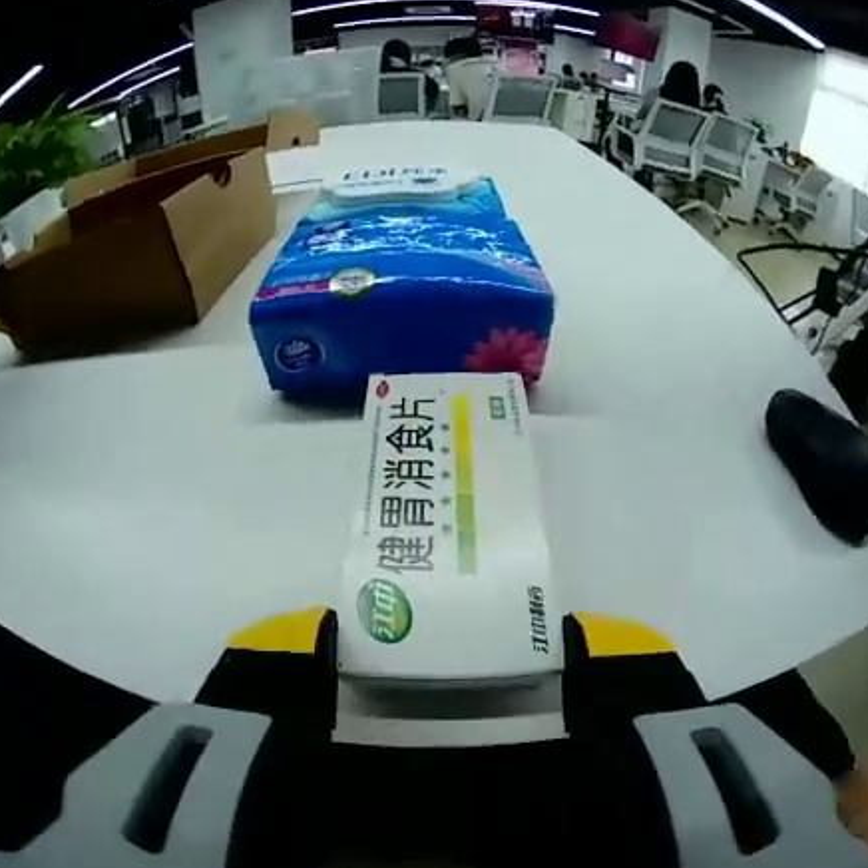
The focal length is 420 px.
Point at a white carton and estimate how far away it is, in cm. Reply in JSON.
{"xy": [448, 600], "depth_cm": 10.0}
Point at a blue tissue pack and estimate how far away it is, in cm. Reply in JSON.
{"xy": [409, 275], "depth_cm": 16.8}
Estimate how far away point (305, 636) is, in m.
0.088
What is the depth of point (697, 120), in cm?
172.6
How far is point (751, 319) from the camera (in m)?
0.267
